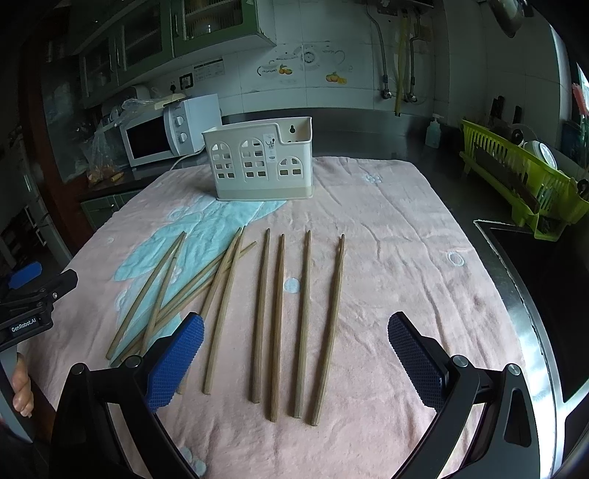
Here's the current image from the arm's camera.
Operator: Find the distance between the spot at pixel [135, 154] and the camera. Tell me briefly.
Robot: Along the camera's viewing axis, the spot at pixel [135, 154] is 0.866m out.
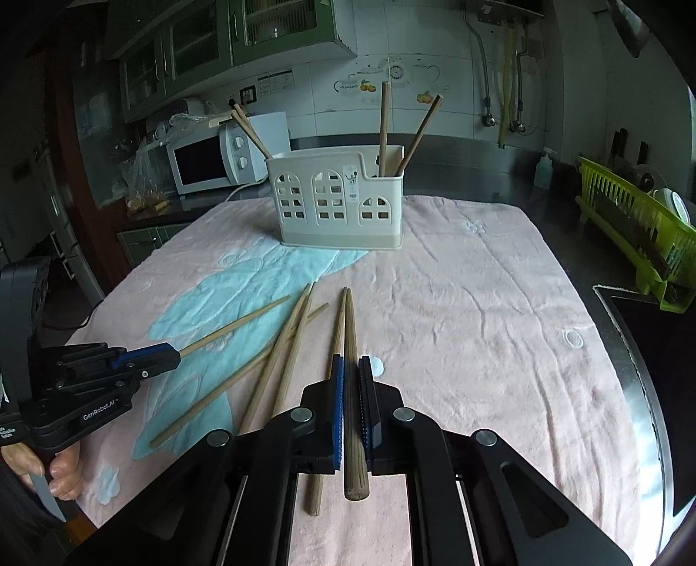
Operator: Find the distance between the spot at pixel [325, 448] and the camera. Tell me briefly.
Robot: Along the camera's viewing axis, the spot at pixel [325, 448] is 0.065m out.
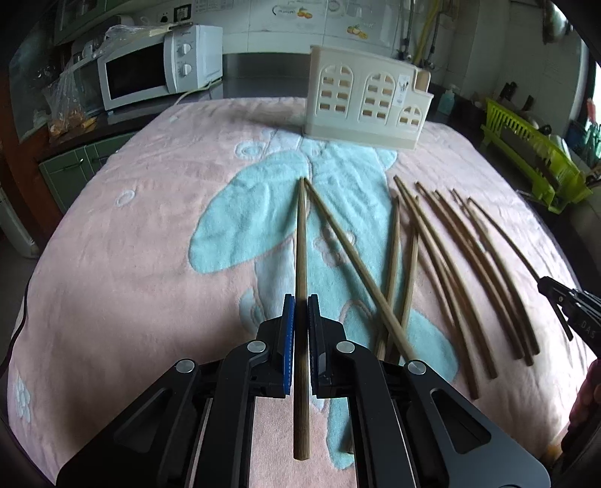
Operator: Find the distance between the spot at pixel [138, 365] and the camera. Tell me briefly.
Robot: Along the camera's viewing axis, the spot at pixel [138, 365] is 0.104m out.
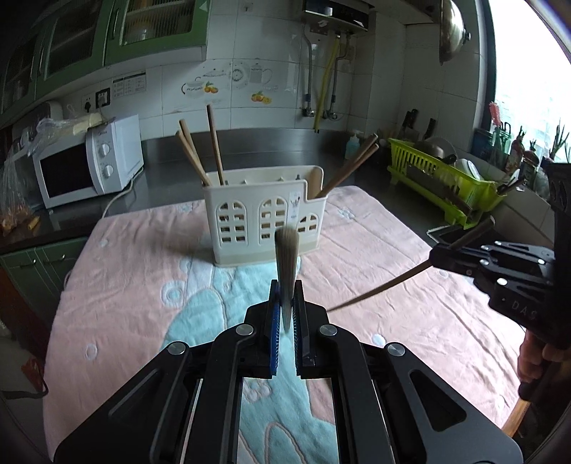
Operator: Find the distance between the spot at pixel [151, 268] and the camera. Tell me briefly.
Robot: Along the camera's viewing axis, the spot at pixel [151, 268] is 0.330m out.
